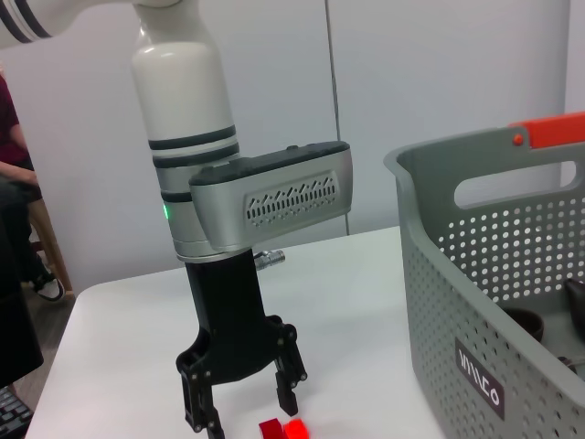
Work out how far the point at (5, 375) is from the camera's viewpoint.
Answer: 0.746 meters.
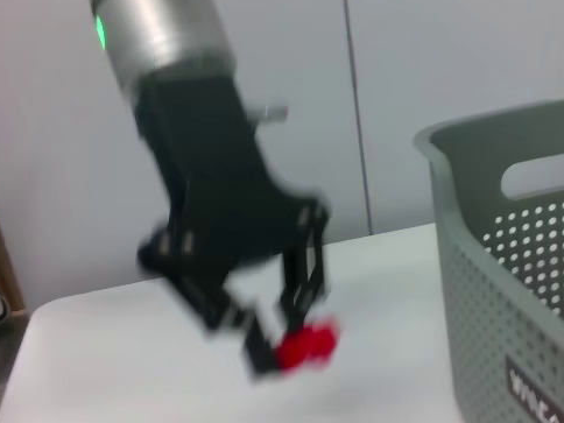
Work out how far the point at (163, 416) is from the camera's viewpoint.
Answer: 0.530 meters.
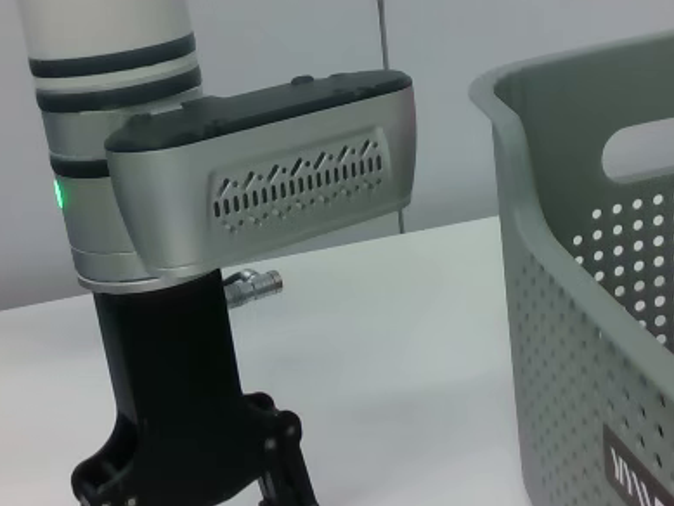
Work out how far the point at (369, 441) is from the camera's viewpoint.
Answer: 0.537 meters.
